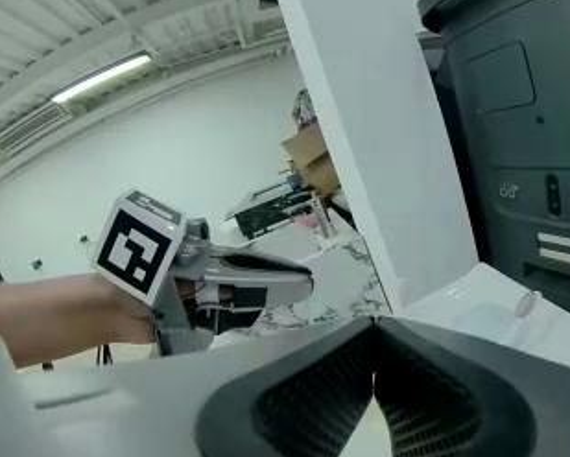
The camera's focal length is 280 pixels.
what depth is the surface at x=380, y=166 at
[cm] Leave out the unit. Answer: 54.8
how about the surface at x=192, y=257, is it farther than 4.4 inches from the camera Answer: Yes.
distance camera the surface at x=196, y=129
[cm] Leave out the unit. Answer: 404.6
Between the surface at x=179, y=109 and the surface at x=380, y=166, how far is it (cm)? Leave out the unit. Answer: 416.5
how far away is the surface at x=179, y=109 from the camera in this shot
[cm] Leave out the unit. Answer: 397.3
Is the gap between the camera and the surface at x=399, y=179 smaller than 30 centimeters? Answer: No.
